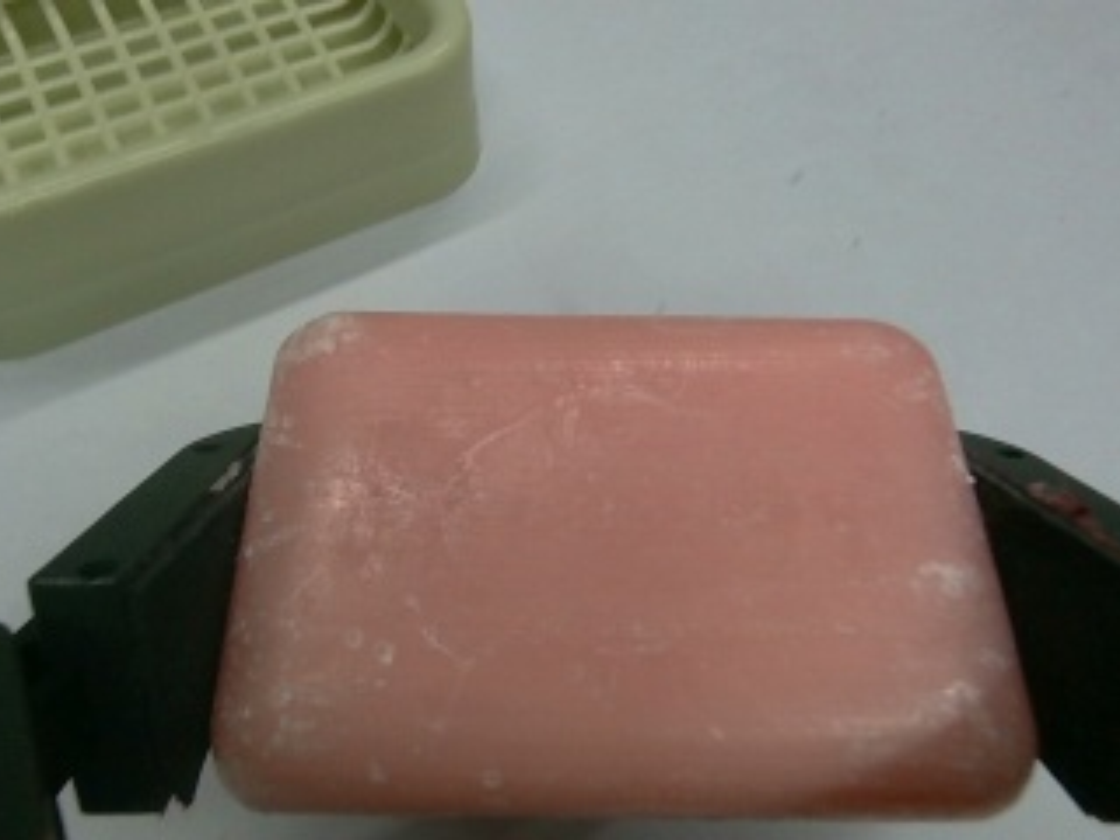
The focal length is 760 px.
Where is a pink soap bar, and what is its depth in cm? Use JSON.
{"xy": [617, 596], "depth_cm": 6.9}
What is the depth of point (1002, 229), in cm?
17.8
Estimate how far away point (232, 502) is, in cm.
7.7
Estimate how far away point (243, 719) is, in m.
0.065
